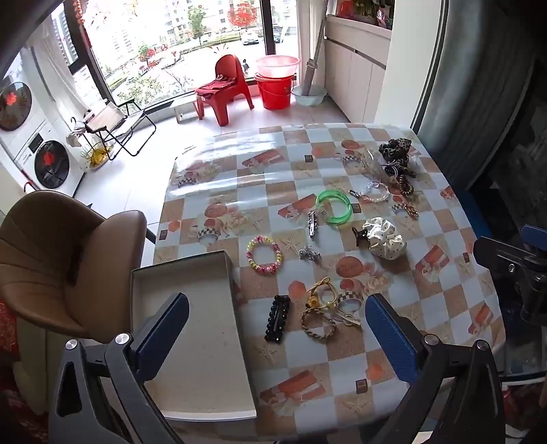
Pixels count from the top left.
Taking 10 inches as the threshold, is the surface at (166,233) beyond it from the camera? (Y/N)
Y
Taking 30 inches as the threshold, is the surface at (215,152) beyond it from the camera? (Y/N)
N
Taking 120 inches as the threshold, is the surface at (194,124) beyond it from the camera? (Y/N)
N
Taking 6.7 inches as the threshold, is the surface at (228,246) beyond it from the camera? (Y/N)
Y
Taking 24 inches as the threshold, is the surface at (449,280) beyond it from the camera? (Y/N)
N
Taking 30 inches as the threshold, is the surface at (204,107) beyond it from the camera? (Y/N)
Y
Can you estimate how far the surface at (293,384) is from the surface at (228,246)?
11.1 inches
